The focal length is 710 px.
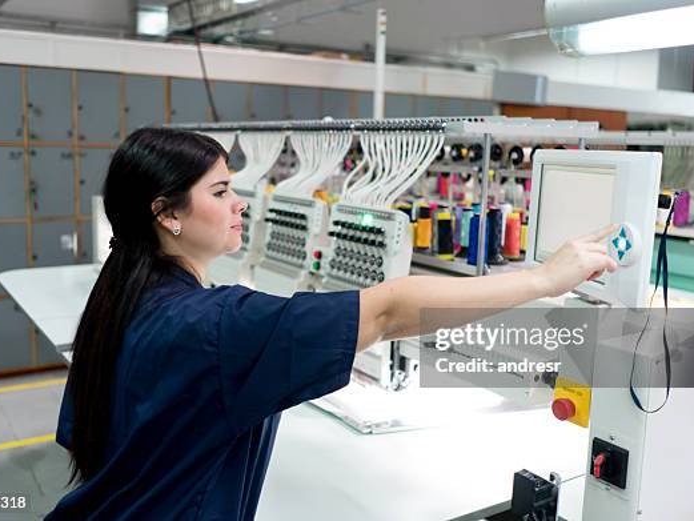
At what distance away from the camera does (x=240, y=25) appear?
23.2 ft

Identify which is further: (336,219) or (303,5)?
(303,5)

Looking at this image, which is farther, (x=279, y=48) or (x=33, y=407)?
(x=279, y=48)

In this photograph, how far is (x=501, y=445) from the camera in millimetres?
1902

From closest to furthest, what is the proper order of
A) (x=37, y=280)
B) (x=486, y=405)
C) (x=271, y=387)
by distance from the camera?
(x=271, y=387), (x=486, y=405), (x=37, y=280)

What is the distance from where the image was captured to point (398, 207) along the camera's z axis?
7.54ft

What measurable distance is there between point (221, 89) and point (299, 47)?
10.2ft

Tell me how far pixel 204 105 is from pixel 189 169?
456 centimetres

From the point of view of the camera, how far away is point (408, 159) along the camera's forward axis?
2.20 meters

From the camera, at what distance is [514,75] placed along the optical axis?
21.8 feet

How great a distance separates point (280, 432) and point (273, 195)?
1010 mm

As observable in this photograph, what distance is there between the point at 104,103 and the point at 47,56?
478 mm

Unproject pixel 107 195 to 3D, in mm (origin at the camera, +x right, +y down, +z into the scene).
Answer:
(-390, -106, 1147)

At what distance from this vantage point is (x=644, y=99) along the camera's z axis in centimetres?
677

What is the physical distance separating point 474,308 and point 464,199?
319 cm

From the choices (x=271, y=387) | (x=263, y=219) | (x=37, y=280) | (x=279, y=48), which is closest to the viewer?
(x=271, y=387)

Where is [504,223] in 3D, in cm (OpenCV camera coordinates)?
(52, -12, 232)

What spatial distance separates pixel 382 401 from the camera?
211 cm

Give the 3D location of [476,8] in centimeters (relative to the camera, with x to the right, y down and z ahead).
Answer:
(130, -253, 708)

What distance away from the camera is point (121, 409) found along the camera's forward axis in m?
1.11

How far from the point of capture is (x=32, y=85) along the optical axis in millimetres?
4842

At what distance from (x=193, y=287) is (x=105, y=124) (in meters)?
4.40

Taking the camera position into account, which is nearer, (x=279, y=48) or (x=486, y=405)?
(x=486, y=405)
